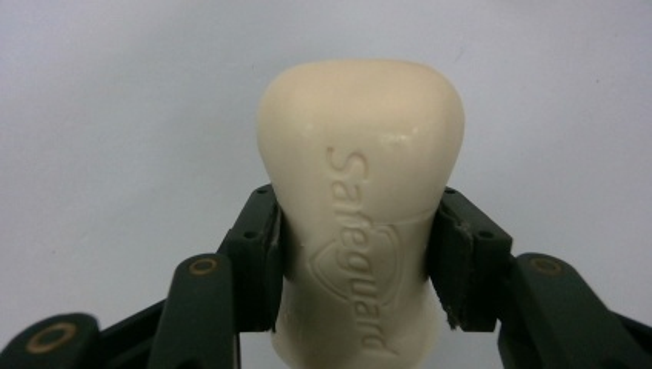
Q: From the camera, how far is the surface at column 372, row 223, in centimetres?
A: 7.6 centimetres.
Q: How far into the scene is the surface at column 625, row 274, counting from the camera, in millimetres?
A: 157 millimetres.
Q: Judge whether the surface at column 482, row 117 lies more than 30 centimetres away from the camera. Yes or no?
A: No.
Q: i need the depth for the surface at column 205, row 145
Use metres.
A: 0.154 metres.
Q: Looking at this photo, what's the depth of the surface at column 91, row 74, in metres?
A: 0.154 metres.
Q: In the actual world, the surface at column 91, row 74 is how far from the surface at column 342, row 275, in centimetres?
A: 15.4 centimetres.
